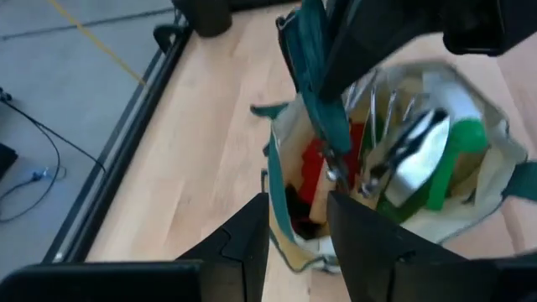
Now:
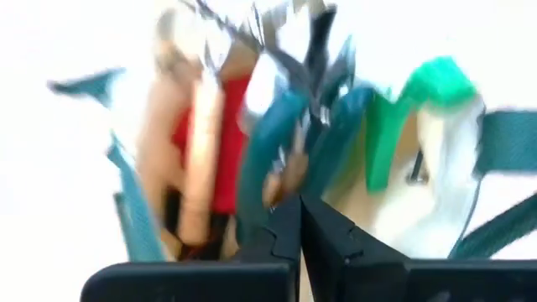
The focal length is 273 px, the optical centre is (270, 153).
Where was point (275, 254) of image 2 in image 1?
on the gripper
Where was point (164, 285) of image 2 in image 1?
on the gripper
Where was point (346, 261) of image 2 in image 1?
on the gripper
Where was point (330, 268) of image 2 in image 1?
on the gripper
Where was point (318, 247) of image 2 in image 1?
on the gripper
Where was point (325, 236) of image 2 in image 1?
on the gripper
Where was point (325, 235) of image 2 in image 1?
on the gripper
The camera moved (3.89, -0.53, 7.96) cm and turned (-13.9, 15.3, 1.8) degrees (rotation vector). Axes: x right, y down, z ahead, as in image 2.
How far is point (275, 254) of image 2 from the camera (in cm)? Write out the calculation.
Match in image 1: it moves with the camera, so can't triangulate
Estimated depth: about 6.0 cm
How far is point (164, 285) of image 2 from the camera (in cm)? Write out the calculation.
Match in image 1: it moves with the camera, so can't triangulate
Estimated depth: about 3.6 cm
